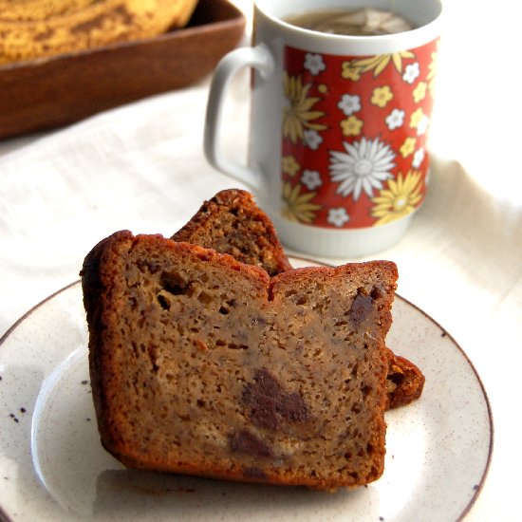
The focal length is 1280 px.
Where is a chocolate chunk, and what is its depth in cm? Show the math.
Pixel: (272, 402)
Edge pixels: (246, 385), (305, 421)
Span in pixels = √((305 - 246)² + (421 - 385)²) = 69 px
Real span ≈ 2.3 cm
Depth = focal length × real span / span in pixels = 1280 × 2.3 / 69 = 42.7 cm
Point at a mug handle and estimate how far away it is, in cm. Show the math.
Pixel: (216, 108)
Edge pixels: (224, 173), (241, 47)
Span in pixels = √((241 - 224)² + (173 - 47)²) = 127 px
Real span ≈ 5.3 cm
Depth = focal length × real span / span in pixels = 1280 × 5.3 / 127 = 53.4 cm
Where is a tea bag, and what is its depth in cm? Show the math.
Pixel: (363, 23)
Edge pixels: (310, 27), (410, 24)
Span in pixels = √((410 - 310)² + (27 - 24)²) = 100 px
Real span ≈ 4.2 cm
Depth = focal length × real span / span in pixels = 1280 × 4.2 / 100 = 53.8 cm
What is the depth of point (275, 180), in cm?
55.4
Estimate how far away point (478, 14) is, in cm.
65.9
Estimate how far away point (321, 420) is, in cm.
42.6
